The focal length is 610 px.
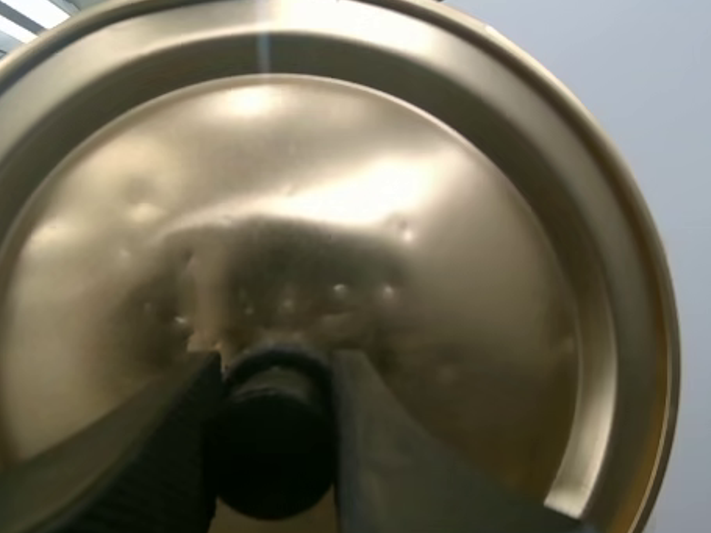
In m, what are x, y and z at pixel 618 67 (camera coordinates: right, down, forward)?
(0.254, -0.192, 0.581)

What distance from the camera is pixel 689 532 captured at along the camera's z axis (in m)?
0.568

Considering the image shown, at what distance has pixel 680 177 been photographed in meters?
0.573

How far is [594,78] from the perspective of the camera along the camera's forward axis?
590 millimetres

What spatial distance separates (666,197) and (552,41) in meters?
0.187

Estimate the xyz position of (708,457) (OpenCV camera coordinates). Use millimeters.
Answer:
(315, 170, 564)

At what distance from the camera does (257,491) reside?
11.7cm

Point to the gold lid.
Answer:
(271, 213)

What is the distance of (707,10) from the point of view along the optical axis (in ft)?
1.853

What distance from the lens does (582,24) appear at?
0.585m

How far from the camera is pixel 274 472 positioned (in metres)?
0.117

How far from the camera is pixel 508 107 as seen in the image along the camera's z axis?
0.144m
